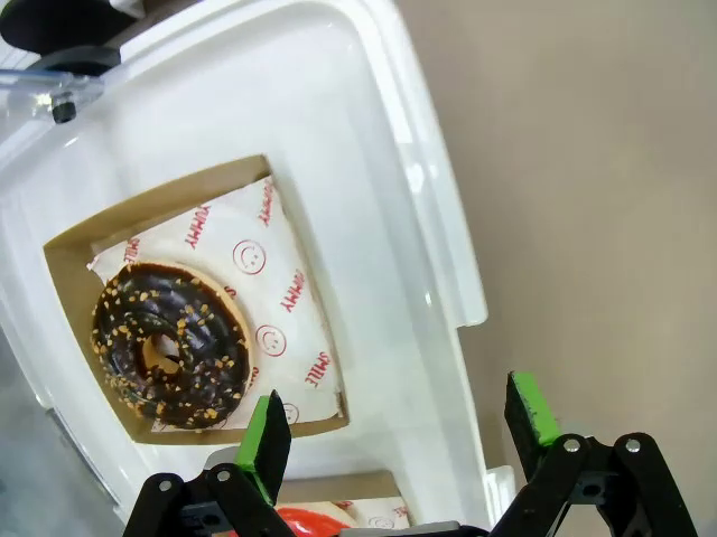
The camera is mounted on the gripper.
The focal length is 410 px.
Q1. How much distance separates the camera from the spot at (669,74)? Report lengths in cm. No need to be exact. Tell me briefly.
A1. Somewhere near 16 centimetres.

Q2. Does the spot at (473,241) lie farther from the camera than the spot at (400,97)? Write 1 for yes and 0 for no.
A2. 1

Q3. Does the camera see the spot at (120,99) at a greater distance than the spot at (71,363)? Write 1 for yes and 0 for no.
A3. 0

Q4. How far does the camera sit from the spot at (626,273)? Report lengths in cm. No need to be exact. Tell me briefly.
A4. 19 centimetres, roughly.

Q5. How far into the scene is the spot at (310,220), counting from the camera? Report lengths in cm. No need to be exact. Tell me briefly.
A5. Around 19 centimetres.

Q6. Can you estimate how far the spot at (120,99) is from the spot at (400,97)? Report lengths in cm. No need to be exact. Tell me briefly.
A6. ~14 centimetres

